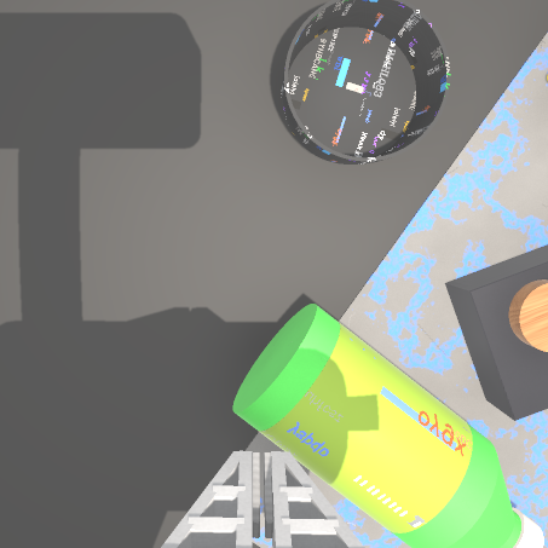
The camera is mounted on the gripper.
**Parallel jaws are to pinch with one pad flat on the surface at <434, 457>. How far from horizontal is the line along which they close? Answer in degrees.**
67°

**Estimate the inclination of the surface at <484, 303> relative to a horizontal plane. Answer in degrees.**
0°

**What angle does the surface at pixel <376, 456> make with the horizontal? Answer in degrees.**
4°

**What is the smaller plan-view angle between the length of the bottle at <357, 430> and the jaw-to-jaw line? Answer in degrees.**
38°

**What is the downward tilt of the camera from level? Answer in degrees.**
83°

